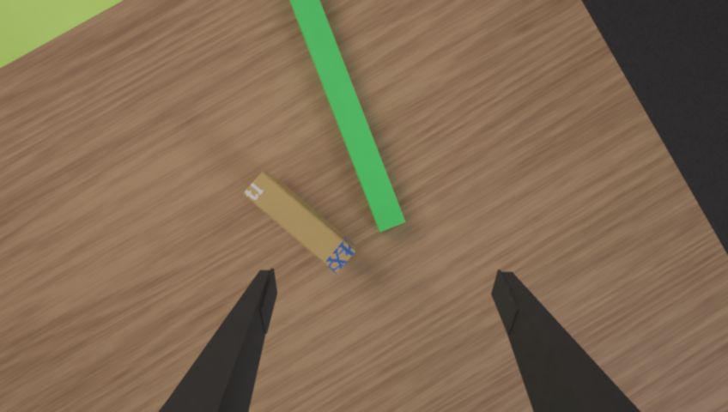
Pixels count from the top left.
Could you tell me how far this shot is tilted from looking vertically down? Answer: 2 deg
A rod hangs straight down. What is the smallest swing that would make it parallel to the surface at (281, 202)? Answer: 90 deg
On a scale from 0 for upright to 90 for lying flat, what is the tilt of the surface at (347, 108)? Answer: 90 deg
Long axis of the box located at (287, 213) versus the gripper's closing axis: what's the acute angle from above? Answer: 40 deg
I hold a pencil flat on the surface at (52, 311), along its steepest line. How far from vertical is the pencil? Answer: 90 deg
